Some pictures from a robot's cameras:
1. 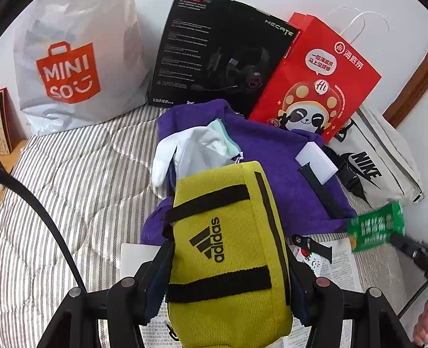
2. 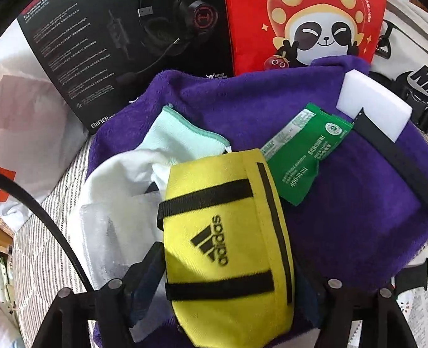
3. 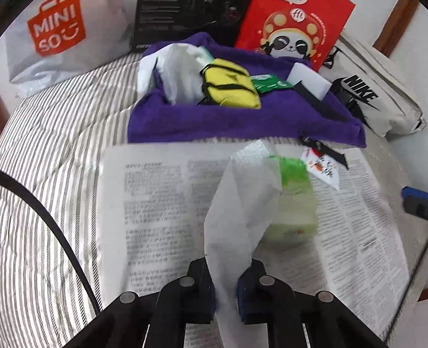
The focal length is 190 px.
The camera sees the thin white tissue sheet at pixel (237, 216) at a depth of 0.10 m.
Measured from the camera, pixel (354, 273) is 0.14 m away.
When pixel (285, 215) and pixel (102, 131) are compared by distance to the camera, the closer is pixel (285, 215).
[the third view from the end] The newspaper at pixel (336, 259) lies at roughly 0.25 m from the camera.
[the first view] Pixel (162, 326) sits 0.14 m from the camera.
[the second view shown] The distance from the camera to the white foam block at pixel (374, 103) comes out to 0.13 m.
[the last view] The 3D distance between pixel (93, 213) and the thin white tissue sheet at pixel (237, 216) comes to 0.12 m.
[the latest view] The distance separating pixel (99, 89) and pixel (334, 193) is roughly 0.35 m.
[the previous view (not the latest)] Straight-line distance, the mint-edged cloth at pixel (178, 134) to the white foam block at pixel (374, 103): 0.20 m.
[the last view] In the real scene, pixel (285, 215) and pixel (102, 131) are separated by 0.20 m, point to point.
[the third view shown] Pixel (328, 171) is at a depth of 0.22 m.
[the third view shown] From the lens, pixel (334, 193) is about 0.20 m away.
